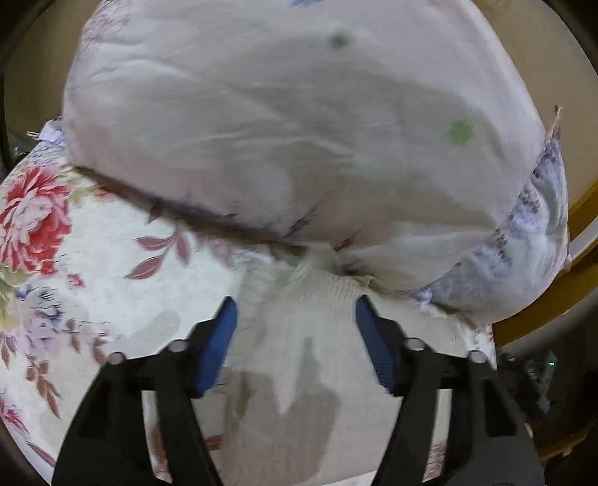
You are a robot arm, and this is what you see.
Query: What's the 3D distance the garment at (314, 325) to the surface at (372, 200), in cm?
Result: 12.6 cm
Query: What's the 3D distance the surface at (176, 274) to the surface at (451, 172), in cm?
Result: 22.7 cm
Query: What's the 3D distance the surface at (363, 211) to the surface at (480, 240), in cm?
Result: 15.4 cm
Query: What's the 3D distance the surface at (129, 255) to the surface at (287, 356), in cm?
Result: 15.4 cm
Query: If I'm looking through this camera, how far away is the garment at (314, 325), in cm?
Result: 21.3 cm
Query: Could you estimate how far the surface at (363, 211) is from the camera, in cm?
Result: 18.5 cm
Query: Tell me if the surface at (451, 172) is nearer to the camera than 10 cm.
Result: No
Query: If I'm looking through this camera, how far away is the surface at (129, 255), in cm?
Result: 14.7 cm
